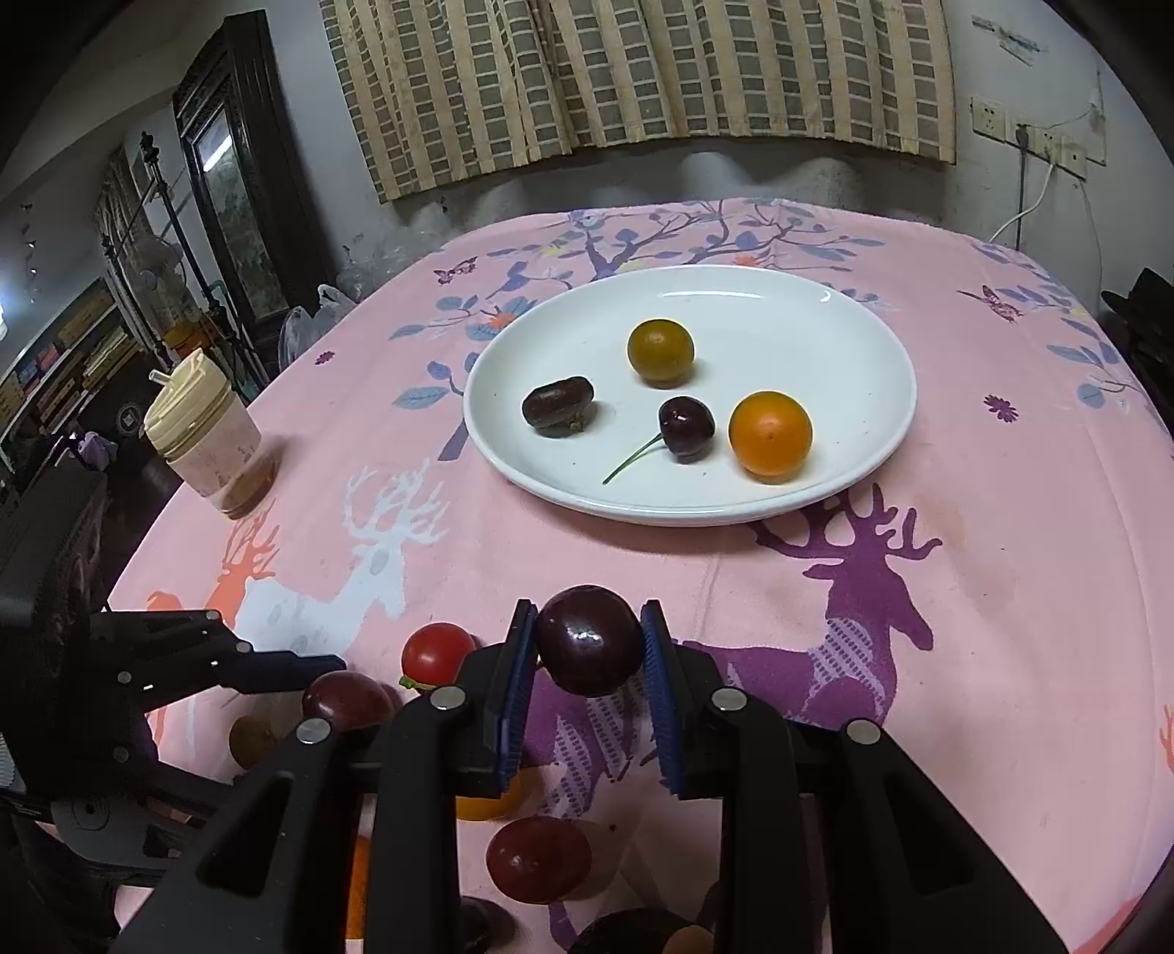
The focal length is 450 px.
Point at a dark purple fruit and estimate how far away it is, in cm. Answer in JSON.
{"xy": [588, 634], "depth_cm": 10.7}
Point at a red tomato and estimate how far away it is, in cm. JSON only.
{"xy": [438, 647], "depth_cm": 15.6}
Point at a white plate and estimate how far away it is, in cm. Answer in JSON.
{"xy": [764, 329], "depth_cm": 27.5}
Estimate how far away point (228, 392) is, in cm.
25.2
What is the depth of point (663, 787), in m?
0.127
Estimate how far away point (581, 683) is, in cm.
10.9
